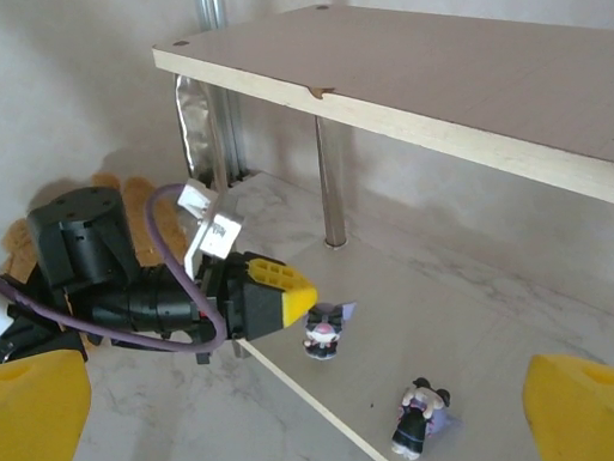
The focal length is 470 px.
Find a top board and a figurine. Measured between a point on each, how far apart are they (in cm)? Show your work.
Top board: at (572, 108), depth ≈ 20.3 cm
Figurine: at (424, 418), depth ≈ 35.5 cm
Offset across the image ≈ 20.8 cm
Depth offset = 35.5 - 20.3 = 15.2 cm
Straight-line distance = √(offset across the image² + depth offset²) = √(20.8² + 15.2²) = 25.8 cm
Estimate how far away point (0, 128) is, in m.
0.632
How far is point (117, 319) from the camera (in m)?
0.374
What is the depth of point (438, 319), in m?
0.478
